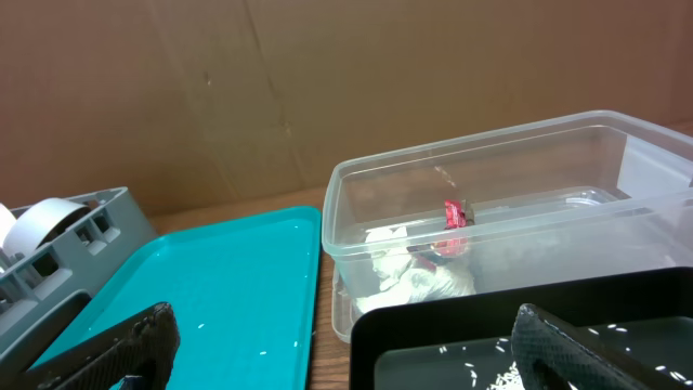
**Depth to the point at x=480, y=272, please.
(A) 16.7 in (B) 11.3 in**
(B)

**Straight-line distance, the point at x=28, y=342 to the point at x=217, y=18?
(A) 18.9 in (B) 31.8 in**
(A)

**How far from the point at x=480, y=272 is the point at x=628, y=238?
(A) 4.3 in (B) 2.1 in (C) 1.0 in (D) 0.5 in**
(A)

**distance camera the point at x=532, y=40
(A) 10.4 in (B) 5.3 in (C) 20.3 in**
(C)

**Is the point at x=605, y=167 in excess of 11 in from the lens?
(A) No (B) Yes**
(B)

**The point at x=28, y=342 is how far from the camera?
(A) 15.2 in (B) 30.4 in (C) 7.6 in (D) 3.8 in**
(A)

